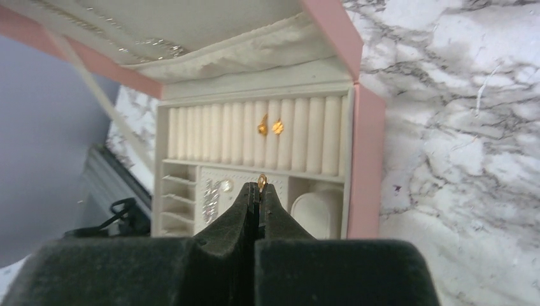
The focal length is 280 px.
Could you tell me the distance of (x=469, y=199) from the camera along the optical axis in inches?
8.37

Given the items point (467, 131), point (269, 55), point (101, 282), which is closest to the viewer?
point (101, 282)

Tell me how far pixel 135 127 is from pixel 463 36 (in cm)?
48.9

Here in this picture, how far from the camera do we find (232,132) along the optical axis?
26.7cm

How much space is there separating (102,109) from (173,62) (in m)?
0.451

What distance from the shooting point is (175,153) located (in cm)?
31.2

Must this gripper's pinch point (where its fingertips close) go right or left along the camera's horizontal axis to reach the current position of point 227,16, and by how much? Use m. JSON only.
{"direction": "left", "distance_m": 0.022}

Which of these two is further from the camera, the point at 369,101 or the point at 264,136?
the point at 264,136

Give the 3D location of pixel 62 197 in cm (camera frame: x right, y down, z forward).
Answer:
(-46.7, 9.5, 61.1)

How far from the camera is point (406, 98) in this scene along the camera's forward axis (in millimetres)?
239

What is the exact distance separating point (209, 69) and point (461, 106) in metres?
0.203

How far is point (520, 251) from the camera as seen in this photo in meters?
0.196

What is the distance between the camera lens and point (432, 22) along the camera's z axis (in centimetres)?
22.8

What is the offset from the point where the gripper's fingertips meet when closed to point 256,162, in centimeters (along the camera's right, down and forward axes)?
(-0.8, -1.2, 9.8)

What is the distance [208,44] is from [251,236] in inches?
6.76

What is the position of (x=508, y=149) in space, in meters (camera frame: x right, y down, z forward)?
(0.173, -0.004, 0.200)

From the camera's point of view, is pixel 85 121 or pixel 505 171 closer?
pixel 505 171

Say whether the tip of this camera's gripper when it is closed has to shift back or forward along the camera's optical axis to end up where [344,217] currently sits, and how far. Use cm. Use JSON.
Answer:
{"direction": "forward", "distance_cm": 3.4}

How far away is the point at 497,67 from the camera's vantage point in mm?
204

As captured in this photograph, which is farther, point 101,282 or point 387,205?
point 387,205

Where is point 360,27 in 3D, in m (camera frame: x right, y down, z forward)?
(0.086, -0.122, 0.263)

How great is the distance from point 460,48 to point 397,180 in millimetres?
116

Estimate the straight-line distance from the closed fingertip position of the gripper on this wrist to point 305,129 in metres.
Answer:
0.087

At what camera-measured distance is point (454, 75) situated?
0.719 feet

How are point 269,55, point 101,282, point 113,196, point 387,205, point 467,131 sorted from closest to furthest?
point 101,282, point 269,55, point 467,131, point 387,205, point 113,196

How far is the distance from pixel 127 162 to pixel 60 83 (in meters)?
0.191

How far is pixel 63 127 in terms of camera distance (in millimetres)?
548
